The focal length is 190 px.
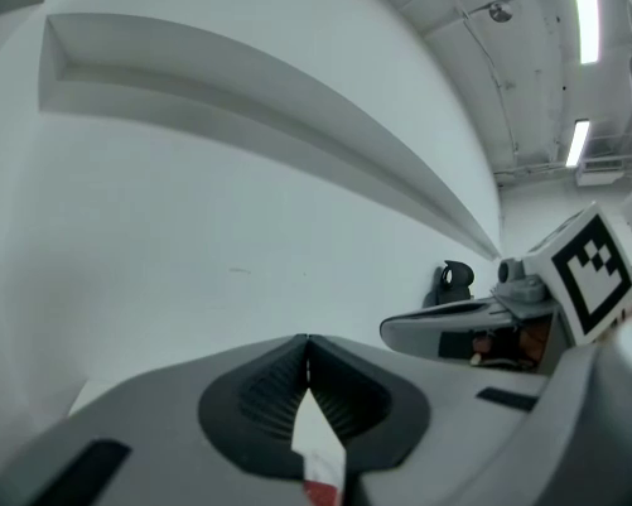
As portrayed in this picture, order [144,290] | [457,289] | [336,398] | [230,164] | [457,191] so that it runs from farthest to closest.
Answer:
[457,289] > [457,191] > [230,164] > [144,290] > [336,398]

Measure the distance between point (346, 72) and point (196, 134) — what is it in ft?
1.358

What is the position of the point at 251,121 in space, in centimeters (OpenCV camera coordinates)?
(-16.3, -33.3, 40.7)

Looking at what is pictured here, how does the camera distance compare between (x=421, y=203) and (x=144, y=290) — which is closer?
(x=144, y=290)

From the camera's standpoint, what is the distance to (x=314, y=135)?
0.520 metres

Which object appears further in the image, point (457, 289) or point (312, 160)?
point (457, 289)

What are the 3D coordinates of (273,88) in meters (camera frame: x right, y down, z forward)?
(-0.103, -0.397, 0.363)

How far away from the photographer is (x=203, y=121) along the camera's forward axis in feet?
1.118

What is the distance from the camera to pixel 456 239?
1318 millimetres

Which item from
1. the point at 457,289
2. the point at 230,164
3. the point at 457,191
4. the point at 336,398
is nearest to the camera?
the point at 336,398

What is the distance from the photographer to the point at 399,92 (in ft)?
1.773

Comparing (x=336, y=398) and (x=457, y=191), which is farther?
(x=457, y=191)

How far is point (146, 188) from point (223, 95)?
29.6 centimetres

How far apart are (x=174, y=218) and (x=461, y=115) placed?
7.207ft

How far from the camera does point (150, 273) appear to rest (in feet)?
0.995

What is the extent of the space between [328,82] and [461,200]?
3.228 feet

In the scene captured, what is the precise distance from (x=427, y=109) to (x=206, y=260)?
42.78 inches

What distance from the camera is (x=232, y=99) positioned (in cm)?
37.1

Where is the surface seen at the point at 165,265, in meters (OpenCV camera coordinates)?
(-0.299, 0.029, 0.321)

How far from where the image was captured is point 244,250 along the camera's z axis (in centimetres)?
41.6

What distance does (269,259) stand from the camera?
1.485 ft

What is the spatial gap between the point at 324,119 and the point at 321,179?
0.584 ft

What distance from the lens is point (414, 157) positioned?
597mm
